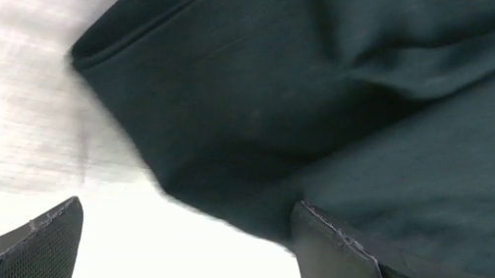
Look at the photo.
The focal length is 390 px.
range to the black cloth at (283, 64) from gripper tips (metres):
0.066
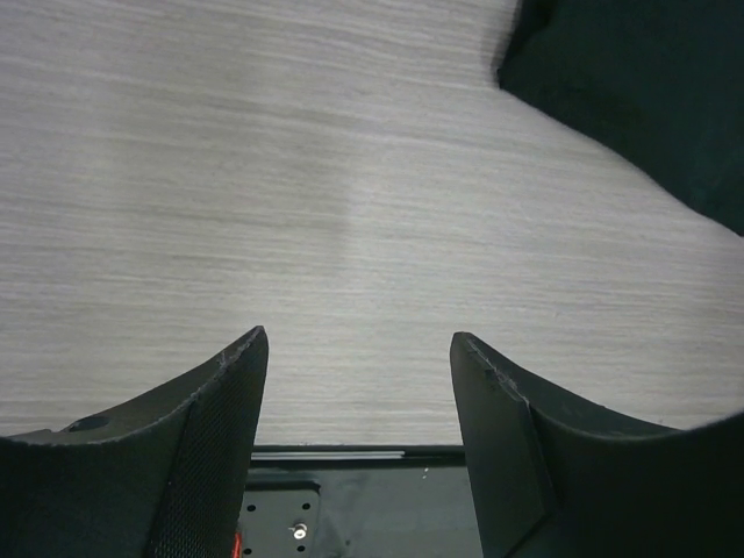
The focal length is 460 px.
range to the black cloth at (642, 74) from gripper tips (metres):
0.270
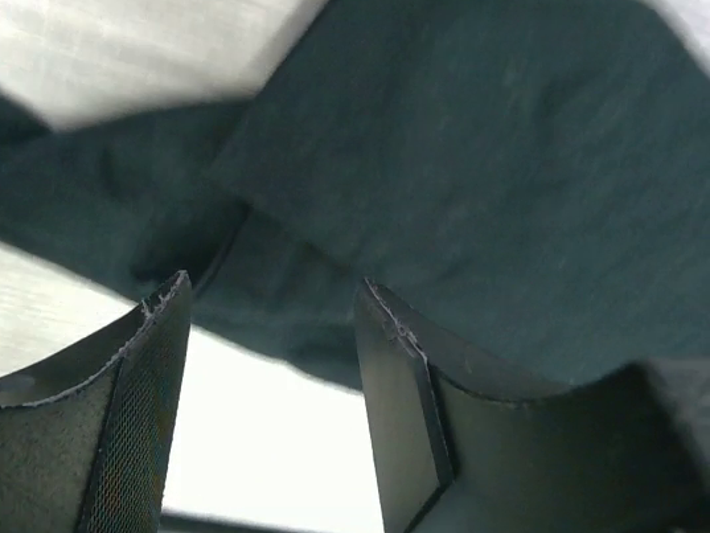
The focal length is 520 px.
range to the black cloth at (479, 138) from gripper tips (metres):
0.093
